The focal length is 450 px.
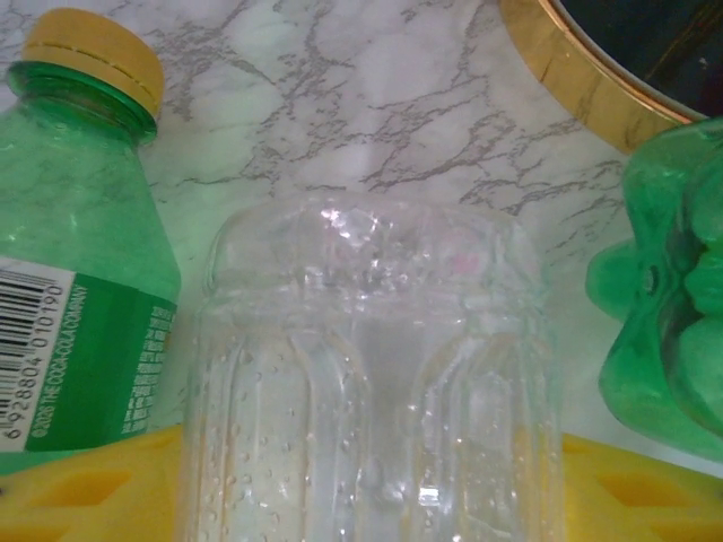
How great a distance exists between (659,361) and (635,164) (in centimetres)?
3.7

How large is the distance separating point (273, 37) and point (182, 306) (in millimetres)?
84

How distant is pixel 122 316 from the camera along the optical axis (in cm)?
8.7

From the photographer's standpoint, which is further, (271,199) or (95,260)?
(271,199)

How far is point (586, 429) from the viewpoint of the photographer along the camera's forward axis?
0.105m

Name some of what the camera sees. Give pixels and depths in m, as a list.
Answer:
- green bottle (79, 282): 0.081 m

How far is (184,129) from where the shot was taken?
0.132m

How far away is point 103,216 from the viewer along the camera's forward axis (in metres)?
0.088

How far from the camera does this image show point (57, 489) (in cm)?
6.6

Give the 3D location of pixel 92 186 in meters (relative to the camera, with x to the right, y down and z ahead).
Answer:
(-0.055, -0.018, 0.090)

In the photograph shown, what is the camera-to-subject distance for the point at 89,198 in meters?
0.088

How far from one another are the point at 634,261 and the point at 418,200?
0.053 meters

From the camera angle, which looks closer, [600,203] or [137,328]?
[137,328]

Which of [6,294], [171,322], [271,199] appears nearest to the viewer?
[6,294]

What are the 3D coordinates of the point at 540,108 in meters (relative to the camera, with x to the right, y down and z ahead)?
(0.048, -0.044, 0.118)

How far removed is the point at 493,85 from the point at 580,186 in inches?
1.43

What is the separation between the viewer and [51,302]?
0.077m

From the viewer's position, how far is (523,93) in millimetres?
119
